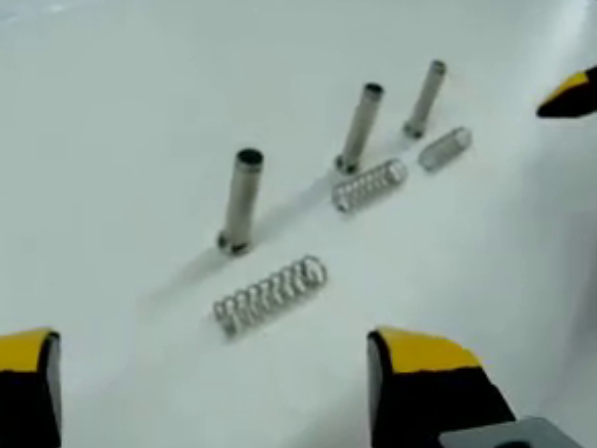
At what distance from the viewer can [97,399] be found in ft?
0.484

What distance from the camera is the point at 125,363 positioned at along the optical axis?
0.161m

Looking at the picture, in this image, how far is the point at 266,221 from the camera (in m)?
0.226

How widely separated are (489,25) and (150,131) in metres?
0.520

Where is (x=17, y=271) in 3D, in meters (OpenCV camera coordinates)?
(-0.126, 0.028, 0.170)

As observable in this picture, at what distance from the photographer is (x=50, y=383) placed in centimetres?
8.0

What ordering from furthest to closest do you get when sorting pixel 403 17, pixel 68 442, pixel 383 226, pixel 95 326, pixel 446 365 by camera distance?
pixel 403 17
pixel 383 226
pixel 95 326
pixel 68 442
pixel 446 365

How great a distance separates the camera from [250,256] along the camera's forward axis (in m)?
0.210

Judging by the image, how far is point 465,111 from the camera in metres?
0.348

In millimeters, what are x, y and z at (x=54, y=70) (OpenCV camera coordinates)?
(-180, -110, 270)

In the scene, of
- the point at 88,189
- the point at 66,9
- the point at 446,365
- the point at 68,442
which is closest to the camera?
the point at 446,365

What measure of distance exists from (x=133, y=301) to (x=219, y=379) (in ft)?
0.167

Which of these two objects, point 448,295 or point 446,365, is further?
point 448,295

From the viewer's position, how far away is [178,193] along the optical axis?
22.5 cm

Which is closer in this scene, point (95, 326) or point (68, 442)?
point (68, 442)

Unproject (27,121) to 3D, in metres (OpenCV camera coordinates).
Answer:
(-0.171, -0.060, 0.231)

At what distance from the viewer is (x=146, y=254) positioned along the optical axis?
0.196m

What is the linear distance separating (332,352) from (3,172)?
0.197 meters

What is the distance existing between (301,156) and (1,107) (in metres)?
0.205

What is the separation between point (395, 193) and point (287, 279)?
9.8 centimetres

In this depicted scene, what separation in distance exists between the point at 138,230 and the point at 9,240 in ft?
0.216

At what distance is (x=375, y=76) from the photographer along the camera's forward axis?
0.354m
